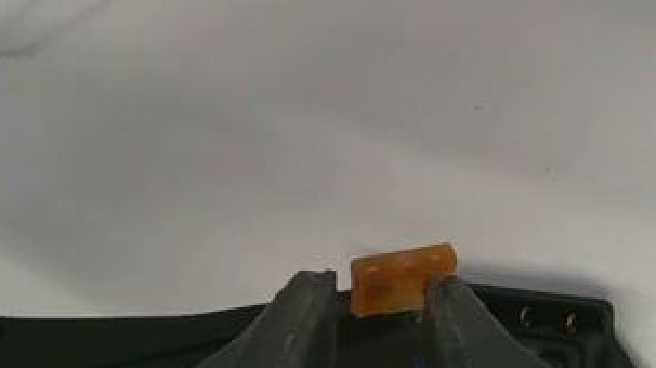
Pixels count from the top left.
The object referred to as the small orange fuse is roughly two centimetres long.
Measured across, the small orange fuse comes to one centimetre.
